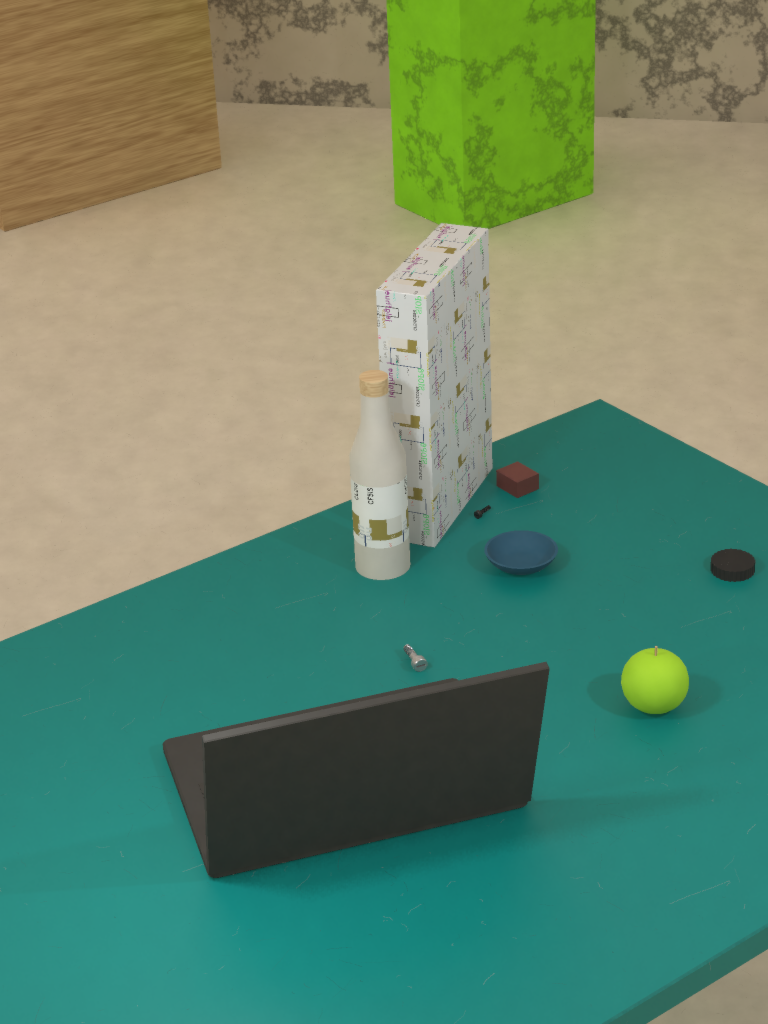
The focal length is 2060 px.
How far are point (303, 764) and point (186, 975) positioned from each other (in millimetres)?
199

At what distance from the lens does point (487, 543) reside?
2.245 metres

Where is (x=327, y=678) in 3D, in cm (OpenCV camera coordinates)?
(-5.7, 16.7, 207.3)

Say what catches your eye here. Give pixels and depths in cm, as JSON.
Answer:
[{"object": "bolt", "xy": [416, 659], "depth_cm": 207.0}, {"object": "block", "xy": [517, 479], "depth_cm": 235.9}]

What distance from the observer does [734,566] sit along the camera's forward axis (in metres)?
2.199

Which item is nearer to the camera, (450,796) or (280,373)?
(450,796)

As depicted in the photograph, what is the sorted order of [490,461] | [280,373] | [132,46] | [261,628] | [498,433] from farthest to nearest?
[132,46] → [280,373] → [498,433] → [490,461] → [261,628]

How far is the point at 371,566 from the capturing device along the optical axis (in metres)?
2.223

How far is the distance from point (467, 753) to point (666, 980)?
0.260 metres

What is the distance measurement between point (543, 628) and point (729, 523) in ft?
0.971

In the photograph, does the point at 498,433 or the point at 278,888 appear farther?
the point at 498,433

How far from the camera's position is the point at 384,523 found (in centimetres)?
219.3

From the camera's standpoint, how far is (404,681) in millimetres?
2063

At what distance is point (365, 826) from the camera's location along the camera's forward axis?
1828mm

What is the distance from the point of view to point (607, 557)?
2249mm

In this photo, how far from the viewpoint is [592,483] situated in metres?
2.390

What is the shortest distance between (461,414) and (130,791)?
2.007 feet

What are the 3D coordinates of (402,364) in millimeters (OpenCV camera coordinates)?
(20, -156, 2179)
